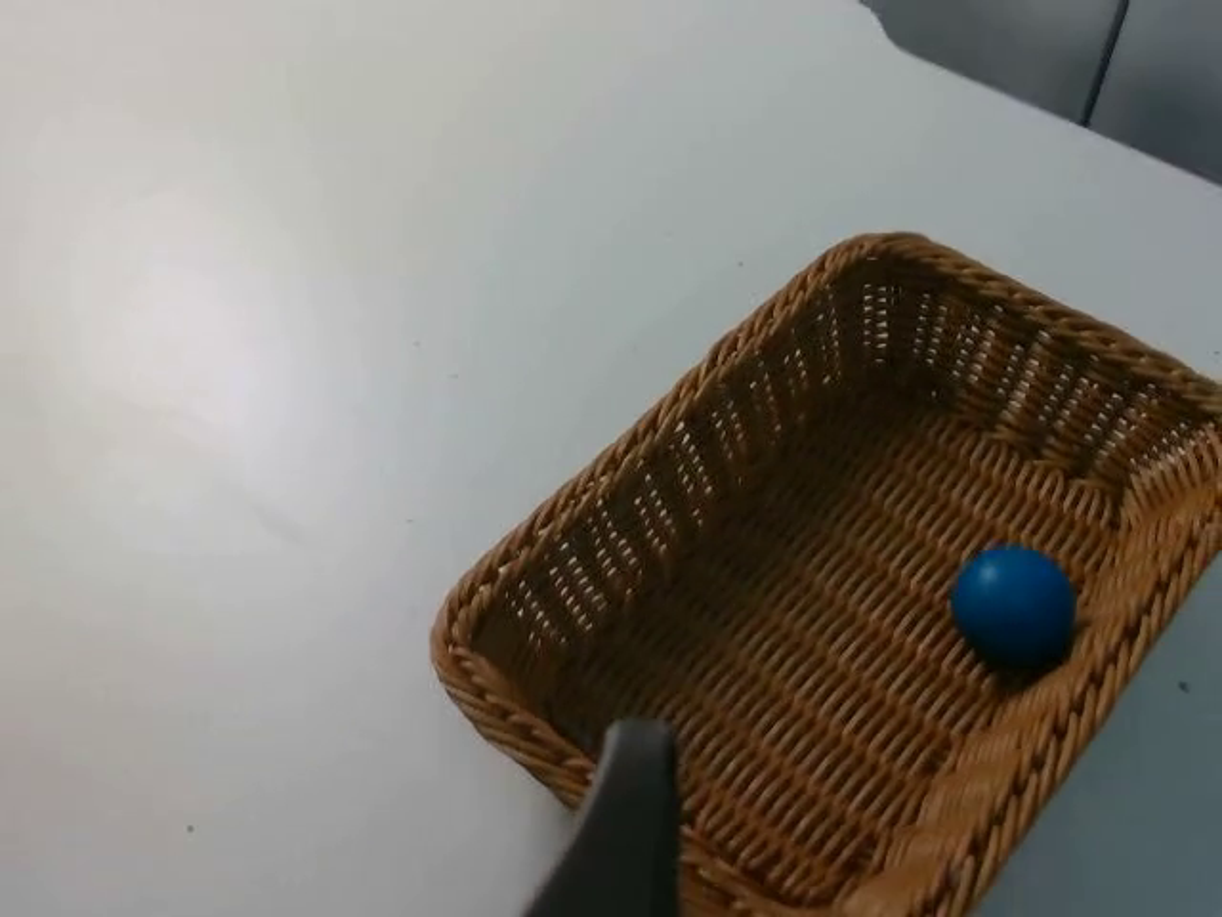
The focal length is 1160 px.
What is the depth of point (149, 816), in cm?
42.0
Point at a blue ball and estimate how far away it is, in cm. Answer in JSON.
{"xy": [1012, 597], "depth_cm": 42.7}
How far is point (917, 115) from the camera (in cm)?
68.0
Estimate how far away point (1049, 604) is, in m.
0.43
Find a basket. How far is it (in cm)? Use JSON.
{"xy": [736, 581], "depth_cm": 47.7}
